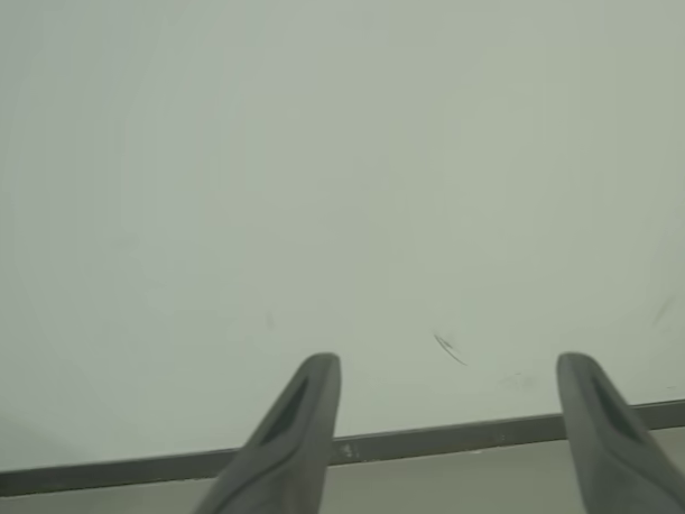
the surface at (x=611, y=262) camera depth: 53cm
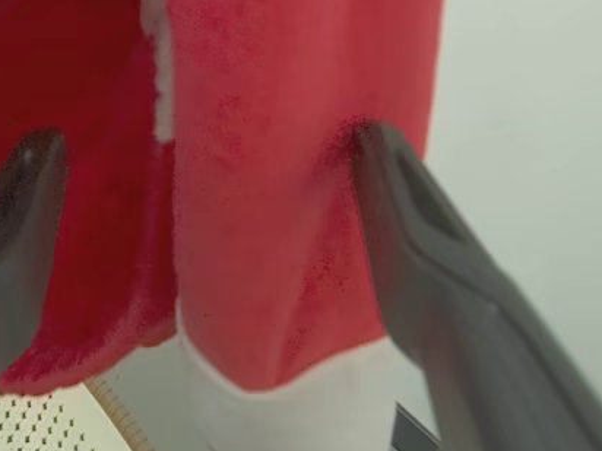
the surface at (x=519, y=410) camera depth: 7cm
